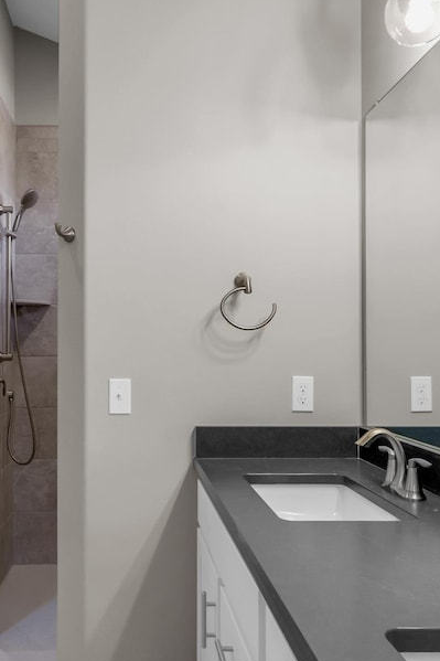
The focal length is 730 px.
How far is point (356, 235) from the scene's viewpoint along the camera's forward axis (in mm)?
2440

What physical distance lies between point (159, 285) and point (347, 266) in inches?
24.7

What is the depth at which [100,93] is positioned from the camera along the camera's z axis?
2.28 meters

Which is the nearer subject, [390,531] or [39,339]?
[390,531]

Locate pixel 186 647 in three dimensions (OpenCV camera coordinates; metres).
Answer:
(-0.11, 0.99, 2.40)

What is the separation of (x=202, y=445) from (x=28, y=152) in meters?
2.37

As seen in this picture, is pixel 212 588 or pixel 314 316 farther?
pixel 314 316

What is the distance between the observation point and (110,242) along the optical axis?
2305mm

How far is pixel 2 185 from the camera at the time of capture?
3.60 metres

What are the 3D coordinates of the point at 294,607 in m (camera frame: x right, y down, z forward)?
(0.11, 0.40, 1.11)

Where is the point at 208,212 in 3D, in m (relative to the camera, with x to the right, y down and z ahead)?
(-0.04, -0.38, 2.37)

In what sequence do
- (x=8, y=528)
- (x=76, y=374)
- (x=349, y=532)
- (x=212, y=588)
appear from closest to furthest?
(x=349, y=532), (x=212, y=588), (x=76, y=374), (x=8, y=528)

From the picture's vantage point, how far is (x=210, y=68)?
92.7 inches

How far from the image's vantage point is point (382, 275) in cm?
228

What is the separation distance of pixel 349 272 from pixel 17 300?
207 cm

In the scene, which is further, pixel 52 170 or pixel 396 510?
pixel 52 170

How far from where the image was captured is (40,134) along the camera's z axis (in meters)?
4.01

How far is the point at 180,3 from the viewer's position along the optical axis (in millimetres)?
2333

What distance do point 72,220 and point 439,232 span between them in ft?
3.75

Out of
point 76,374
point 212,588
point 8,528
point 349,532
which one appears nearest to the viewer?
point 349,532

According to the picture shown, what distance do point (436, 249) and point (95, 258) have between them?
3.37ft

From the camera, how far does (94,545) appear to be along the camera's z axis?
7.69ft

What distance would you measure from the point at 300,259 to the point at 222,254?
26 centimetres
